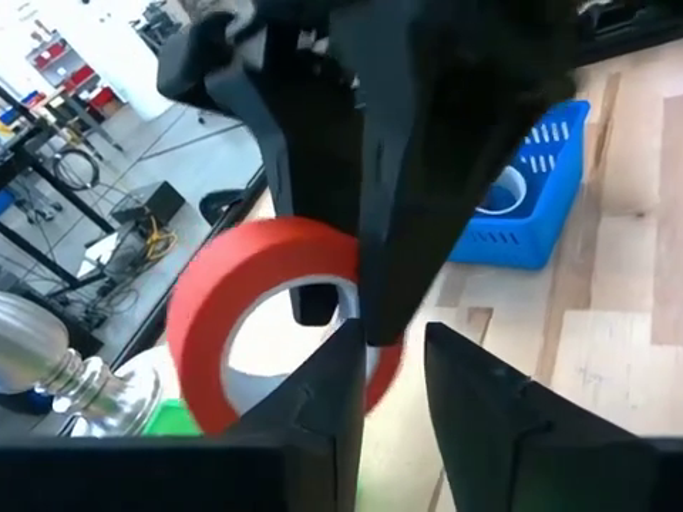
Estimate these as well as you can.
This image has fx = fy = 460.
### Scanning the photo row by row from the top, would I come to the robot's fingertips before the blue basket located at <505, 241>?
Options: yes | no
no

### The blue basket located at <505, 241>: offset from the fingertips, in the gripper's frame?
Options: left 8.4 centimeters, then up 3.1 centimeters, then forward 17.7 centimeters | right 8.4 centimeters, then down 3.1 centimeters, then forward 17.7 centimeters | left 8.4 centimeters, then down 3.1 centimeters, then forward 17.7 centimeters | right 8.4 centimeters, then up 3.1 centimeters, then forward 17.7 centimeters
right 8.4 centimeters, then down 3.1 centimeters, then forward 17.7 centimeters

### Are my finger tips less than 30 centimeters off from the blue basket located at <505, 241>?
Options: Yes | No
Yes

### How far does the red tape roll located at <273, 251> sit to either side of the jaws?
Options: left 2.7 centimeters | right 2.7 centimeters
left 2.7 centimeters

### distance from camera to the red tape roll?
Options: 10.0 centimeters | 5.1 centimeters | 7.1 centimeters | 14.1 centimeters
10.0 centimeters

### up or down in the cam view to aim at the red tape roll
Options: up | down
up

